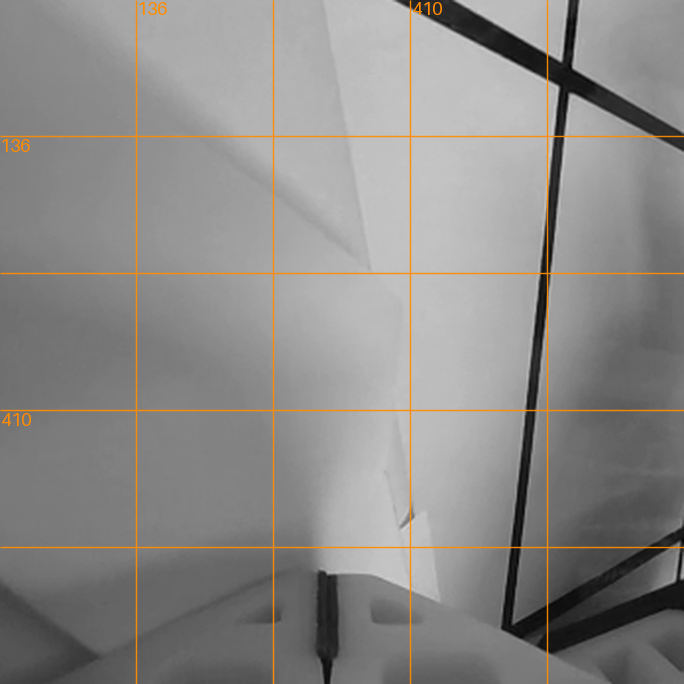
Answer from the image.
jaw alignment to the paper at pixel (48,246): Left: 24 mm, up: 49 mm.
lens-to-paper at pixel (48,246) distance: 66 mm.
